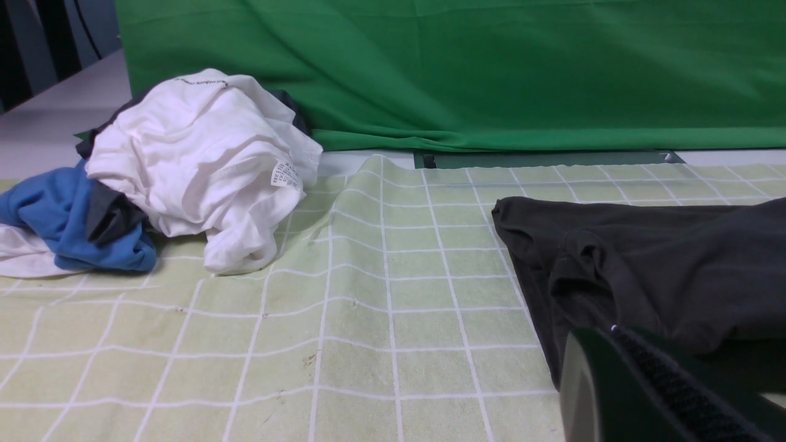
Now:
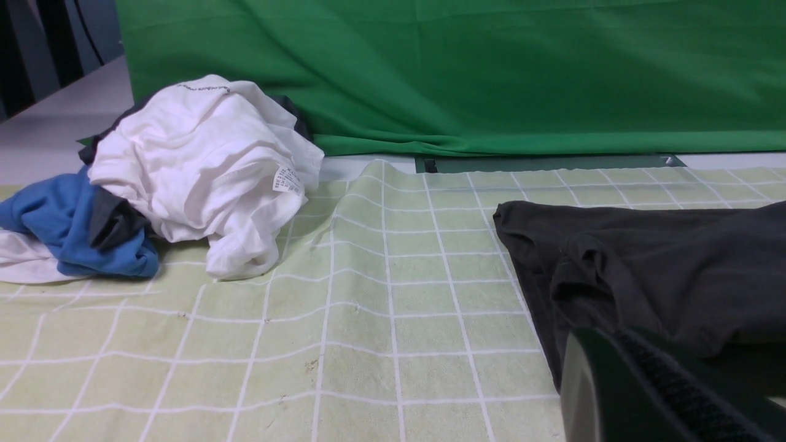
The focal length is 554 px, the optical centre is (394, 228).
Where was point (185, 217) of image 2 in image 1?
[183, 212]
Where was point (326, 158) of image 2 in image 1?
[325, 153]
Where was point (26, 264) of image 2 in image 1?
[23, 258]
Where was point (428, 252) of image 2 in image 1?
[427, 247]
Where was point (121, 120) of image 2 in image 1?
[119, 114]
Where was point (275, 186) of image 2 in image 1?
[273, 181]
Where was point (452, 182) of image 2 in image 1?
[451, 177]
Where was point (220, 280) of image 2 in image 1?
[218, 274]
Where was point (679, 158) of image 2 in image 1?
[678, 155]
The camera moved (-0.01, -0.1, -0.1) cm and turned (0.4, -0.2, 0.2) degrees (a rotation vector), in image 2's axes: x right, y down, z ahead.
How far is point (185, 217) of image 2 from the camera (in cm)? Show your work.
Same point in image 1: (183, 212)
Lens distortion: small
Without the rotation = (183, 212) rotated by (-0.4, 0.2, -0.2) degrees = (185, 217)
Disparity in x = 185 − 185 = 0 px, too small to triangulate
Depth by eye ≈ 43.7 cm
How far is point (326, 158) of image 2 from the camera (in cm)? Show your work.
Same point in image 1: (325, 153)
Lens distortion: small
Without the rotation = (325, 153) rotated by (-0.4, 0.2, -0.2) degrees = (327, 157)
Disparity in x = 327 − 326 = 1 px, too small to triangulate
Depth by eye ≈ 64.3 cm
